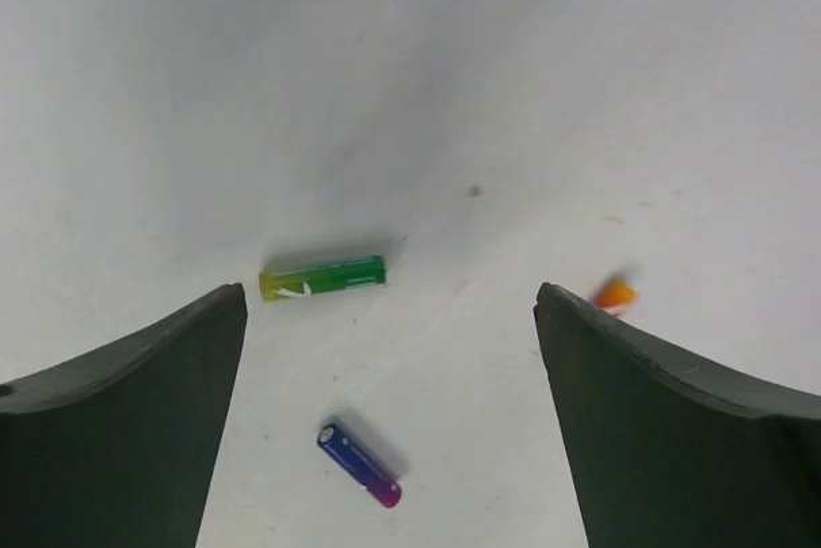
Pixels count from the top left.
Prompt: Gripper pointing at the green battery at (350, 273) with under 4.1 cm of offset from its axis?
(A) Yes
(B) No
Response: (A) Yes

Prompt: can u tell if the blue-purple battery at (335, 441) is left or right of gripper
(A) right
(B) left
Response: (B) left

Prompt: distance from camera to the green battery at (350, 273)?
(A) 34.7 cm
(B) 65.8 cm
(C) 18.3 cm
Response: (C) 18.3 cm

